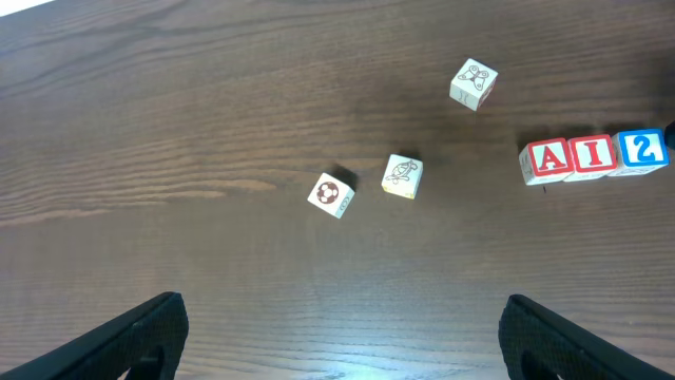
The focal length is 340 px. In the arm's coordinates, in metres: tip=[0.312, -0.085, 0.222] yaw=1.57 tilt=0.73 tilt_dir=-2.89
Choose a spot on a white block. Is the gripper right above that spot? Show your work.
White block: at (331, 195)
Going straight down, the gripper lands at: (394, 287)
Error right in the image ~ -0.053 m
Error up in the image ~ 0.082 m
Image right, in the arm's axes = (cos(yaw), sin(yaw)) = (cos(1.57), sin(1.57)) = (0.001, 1.000)
Image up, in the arm's axes = (-sin(yaw), cos(yaw)) = (-1.000, 0.001)
Move = error right * image right + error up * image up = -0.053 * (0.001, 1.000) + 0.082 * (-1.000, 0.001) = (-0.082, -0.053) m
Goal = tip + move = (0.312, -0.085) + (-0.082, -0.053) = (0.230, -0.138) m
Distance to move = sqrt((-0.082)**2 + (-0.053)**2) = 0.098 m
Lined up (within 0.02 m)? 0.098 >= 0.02, so no
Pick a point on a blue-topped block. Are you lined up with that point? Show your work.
Blue-topped block: at (640, 149)
Going straight down, the gripper lands at: (394, 287)
Error right in the image ~ 0.194 m
Error up in the image ~ 0.106 m
Image right, in the arm's axes = (cos(yaw), sin(yaw)) = (cos(1.57), sin(1.57)) = (0.001, 1.000)
Image up, in the arm's axes = (-sin(yaw), cos(yaw)) = (-1.000, 0.001)
Move = error right * image right + error up * image up = 0.194 * (0.001, 1.000) + 0.106 * (-1.000, 0.001) = (-0.106, 0.194) m
Goal = tip + move = (0.312, -0.085) + (-0.106, 0.194) = (0.206, 0.109) m
Distance to move = sqrt((-0.106)**2 + 0.194**2) = 0.221 m
Lined up (within 0.02 m)? 0.221 >= 0.02, so no
